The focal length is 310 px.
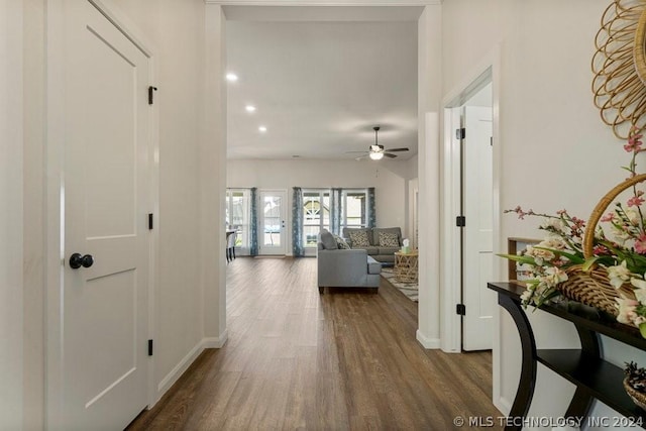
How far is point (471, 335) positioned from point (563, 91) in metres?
1.97

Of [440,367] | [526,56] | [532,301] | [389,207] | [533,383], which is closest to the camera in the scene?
[532,301]

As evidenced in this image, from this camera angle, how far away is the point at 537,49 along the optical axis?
1478 mm

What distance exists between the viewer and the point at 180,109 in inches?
87.8

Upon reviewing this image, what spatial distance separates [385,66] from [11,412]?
408 centimetres

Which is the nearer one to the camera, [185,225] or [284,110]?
[185,225]

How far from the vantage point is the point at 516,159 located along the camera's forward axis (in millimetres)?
1652

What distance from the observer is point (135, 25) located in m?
1.68

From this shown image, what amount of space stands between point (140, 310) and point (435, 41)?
2967 mm

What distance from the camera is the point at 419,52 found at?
278 centimetres

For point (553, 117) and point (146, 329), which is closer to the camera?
point (553, 117)

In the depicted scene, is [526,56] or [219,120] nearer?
[526,56]

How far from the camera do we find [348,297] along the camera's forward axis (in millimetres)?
4562

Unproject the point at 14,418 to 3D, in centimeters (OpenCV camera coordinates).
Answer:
(-104, 68, 105)

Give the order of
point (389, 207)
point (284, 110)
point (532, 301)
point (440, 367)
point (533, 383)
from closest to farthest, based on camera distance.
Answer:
point (532, 301)
point (533, 383)
point (440, 367)
point (284, 110)
point (389, 207)

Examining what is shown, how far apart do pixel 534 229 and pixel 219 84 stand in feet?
8.26

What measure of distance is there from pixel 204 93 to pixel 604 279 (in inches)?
109

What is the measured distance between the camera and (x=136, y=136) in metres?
1.72

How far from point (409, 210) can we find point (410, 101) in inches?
183

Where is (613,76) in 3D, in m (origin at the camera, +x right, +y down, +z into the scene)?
(1.01, -0.48, 1.08)

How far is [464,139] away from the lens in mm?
2562

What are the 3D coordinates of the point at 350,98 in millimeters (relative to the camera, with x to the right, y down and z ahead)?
(421, -1777, 4719)

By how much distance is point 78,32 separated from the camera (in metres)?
1.31
